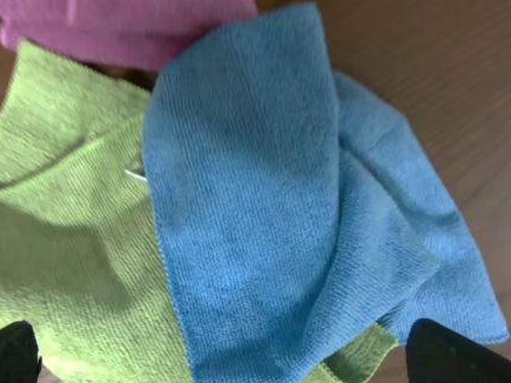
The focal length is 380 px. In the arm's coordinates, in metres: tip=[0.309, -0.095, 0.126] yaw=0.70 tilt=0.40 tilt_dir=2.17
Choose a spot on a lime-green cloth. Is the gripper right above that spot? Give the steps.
Lime-green cloth: pixel (44, 233)
Going straight down, the gripper lands at: (209, 276)
Error right in the picture ≈ -0.091 m
Error up in the picture ≈ 0.018 m
Picture right, in the arm's axes = (cos(yaw), sin(yaw)) = (cos(0.70), sin(0.70)) = (0.765, 0.644)
Picture up, in the arm's axes = (-sin(yaw), cos(yaw)) = (-0.644, 0.765)
Move = error right × picture right + error up × picture up = -0.091 × (0.765, 0.644) + 0.018 × (-0.644, 0.765) = (-0.081, -0.045) m
Goal = tip + move = (0.309, -0.095) + (-0.081, -0.045) = (0.228, -0.140) m
Length of the move = √((-0.081)² + (-0.045)²) = 0.093 m
Lined up (within 0.02 m)? 0.093 ≥ 0.02, so no
